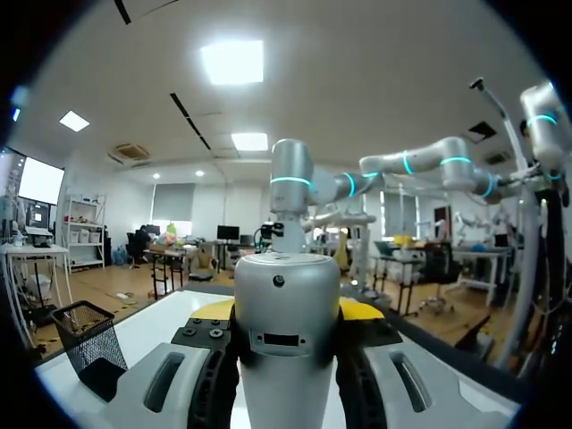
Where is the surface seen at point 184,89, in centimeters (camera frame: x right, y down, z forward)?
(-128.1, -159.2, 161.1)

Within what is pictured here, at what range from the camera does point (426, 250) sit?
209.7 centimetres

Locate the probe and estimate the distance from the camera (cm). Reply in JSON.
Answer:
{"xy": [286, 332], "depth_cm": 6.9}

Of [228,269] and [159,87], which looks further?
[228,269]

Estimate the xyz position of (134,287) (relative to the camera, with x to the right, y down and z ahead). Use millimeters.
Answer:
(-2556, 1086, 2178)

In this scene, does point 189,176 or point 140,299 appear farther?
point 189,176

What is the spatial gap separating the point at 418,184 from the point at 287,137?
381.0 centimetres

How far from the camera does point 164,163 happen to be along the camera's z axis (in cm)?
356.8

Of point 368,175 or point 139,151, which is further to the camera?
point 139,151

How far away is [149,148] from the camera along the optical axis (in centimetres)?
287.2

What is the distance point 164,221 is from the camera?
449.5 cm

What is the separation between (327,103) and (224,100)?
134.0cm

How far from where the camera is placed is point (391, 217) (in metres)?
4.871

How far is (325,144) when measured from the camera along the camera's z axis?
10.647 feet

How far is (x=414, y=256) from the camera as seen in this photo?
1.957m

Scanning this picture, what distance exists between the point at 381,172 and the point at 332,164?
11.783ft

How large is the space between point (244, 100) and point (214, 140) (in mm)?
1281

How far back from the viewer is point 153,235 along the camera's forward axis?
170.82 inches
